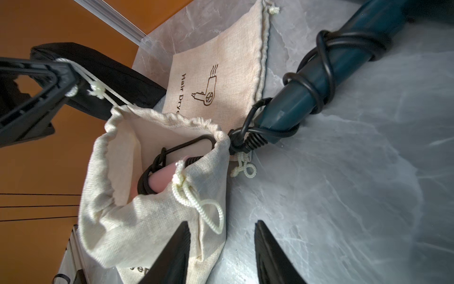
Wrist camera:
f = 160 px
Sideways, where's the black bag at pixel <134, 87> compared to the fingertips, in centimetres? About 19.5cm left.
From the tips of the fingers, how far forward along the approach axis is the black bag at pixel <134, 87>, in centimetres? 29.6cm ahead.
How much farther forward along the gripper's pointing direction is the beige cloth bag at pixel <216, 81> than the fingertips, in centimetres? 21.6cm more.
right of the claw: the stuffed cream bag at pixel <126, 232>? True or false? False
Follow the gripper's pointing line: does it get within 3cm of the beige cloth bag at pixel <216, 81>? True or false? False
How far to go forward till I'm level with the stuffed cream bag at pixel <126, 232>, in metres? Something like 0.014m.
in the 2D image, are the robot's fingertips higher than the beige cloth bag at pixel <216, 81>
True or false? False.
